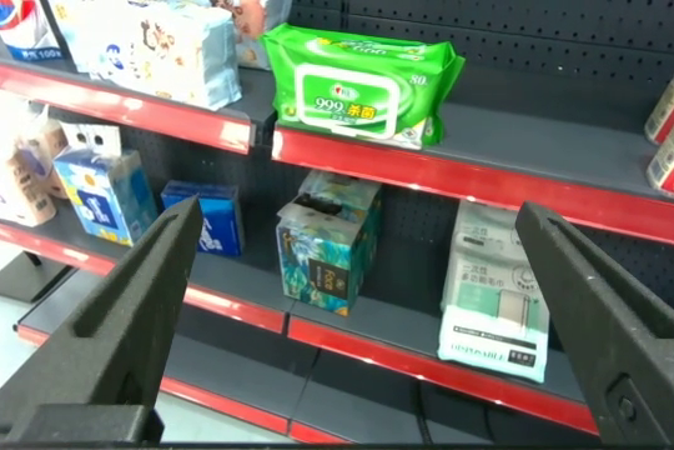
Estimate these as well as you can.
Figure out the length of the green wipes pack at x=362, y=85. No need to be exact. ~188 millimetres
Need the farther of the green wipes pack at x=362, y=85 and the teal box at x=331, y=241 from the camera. the teal box
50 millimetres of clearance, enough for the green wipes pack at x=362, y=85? no
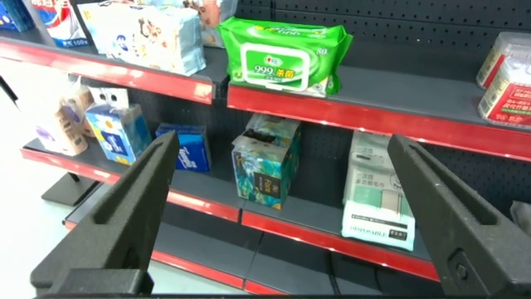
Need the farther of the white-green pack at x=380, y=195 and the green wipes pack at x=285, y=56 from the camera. the white-green pack
